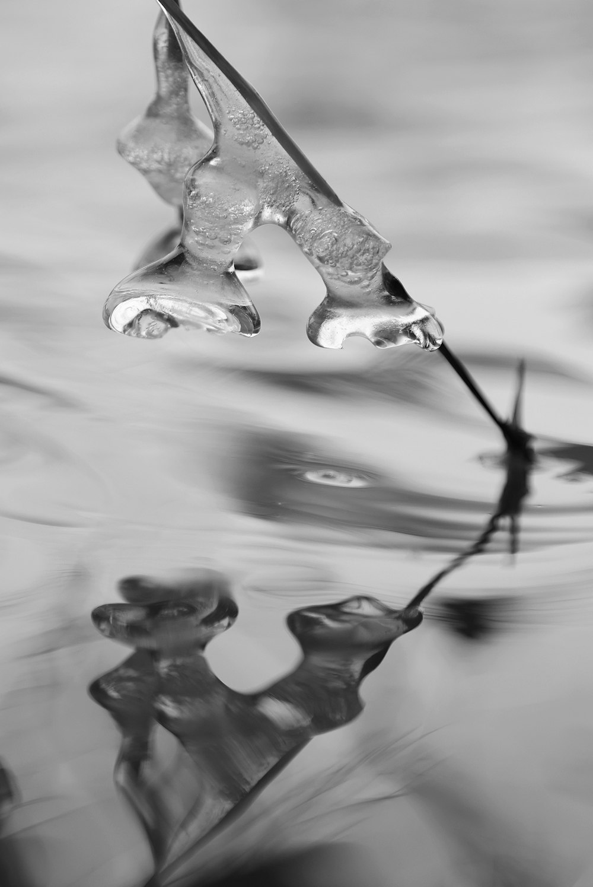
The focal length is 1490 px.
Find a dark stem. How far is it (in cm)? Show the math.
Position in the image: (474, 390)
Edge pixels: (442, 344), (512, 442)
Apparent span = √((512 − 442)² + (442 − 344)²) = 120 px
True span ≈ 2.0 cm
Depth = focal length × true span ÷ apparent span = 1490 × 2.0 ÷ 120 = 24.8 cm
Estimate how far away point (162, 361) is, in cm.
30.7
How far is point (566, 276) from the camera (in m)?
0.35
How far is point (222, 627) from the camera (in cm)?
22.1
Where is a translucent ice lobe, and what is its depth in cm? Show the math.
Position in the image: (166, 124)
Edge pixels: (161, 254), (165, 16)
Apparent span = √((165 − 161)² + (254 − 16)²) = 238 px
True span ≈ 4.4 cm
Depth = focal length × true span ÷ apparent span = 1490 × 4.4 ÷ 238 = 27.5 cm
